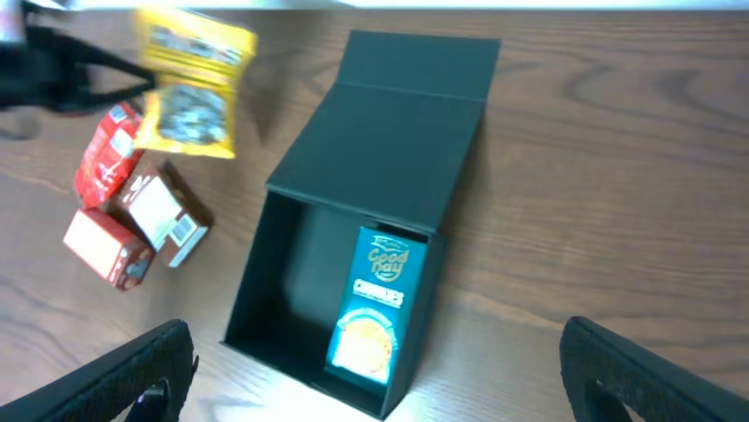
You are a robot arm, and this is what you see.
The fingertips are 34 centimetres off the work surface.
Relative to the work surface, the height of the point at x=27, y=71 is 25 centimetres.
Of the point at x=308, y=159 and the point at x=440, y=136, the point at x=308, y=159 is higher.
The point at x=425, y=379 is 0 centimetres above the work surface.
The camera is 43 centimetres above the work surface.
